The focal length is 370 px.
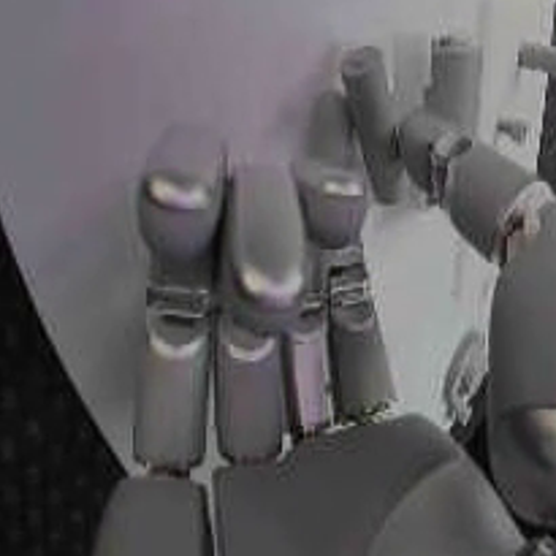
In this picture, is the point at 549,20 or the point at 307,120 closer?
the point at 307,120

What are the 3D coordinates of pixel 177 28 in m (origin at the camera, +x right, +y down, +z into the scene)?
(-0.032, -0.055, 0.095)

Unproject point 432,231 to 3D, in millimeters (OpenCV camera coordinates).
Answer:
(93, -22, 206)

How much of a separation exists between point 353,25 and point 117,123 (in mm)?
90

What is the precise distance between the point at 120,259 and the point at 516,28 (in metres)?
0.265

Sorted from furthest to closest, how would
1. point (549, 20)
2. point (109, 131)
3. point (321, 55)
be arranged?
point (549, 20), point (321, 55), point (109, 131)

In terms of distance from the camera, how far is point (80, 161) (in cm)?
9.4

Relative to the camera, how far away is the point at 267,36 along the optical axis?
10.9 cm

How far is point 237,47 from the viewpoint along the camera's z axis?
10.6cm

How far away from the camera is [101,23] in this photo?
84 millimetres

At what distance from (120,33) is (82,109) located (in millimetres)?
19

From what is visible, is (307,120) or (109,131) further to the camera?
(307,120)

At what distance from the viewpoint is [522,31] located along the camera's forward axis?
19.6cm

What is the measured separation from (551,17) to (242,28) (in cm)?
31.0

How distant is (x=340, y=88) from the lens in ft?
0.431

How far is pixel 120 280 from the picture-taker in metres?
0.110

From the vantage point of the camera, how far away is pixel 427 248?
8.14 inches

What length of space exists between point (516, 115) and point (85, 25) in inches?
10.98

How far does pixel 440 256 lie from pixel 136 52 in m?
0.199

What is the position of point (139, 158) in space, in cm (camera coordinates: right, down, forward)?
(-4.2, -2.6, 10.4)

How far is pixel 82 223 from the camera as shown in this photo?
0.099 metres

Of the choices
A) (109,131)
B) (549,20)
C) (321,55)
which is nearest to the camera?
(109,131)
